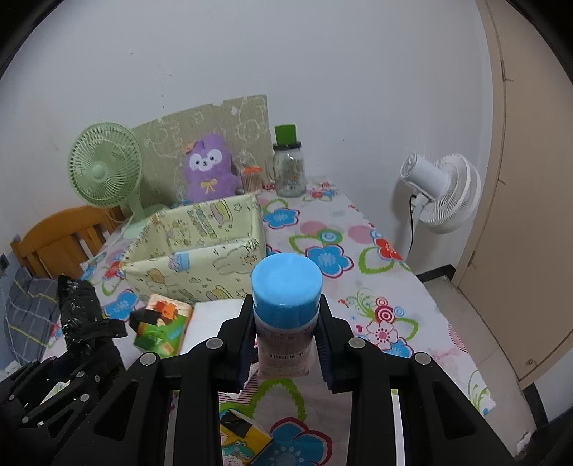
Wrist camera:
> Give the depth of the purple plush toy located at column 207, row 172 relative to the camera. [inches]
20.4 in.
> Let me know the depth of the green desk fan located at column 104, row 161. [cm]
34.0 cm.
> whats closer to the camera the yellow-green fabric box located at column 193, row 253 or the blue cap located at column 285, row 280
The blue cap.
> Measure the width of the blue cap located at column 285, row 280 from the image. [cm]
2.5 cm.
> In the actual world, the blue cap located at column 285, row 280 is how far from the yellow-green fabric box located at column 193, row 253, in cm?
19.1 cm.
